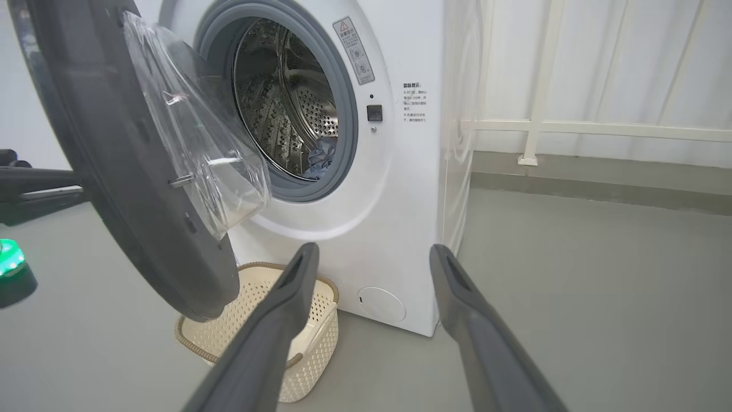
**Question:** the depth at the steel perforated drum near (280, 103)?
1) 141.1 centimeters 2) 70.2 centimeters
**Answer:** 2)

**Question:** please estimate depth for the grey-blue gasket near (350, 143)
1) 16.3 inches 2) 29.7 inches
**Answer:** 1)

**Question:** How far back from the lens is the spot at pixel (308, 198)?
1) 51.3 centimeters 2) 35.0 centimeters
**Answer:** 1)

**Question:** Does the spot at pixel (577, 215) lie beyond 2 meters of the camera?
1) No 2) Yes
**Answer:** 1)

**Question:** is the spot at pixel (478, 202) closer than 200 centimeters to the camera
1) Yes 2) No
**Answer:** 1)

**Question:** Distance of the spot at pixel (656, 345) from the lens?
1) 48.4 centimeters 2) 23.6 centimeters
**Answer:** 1)

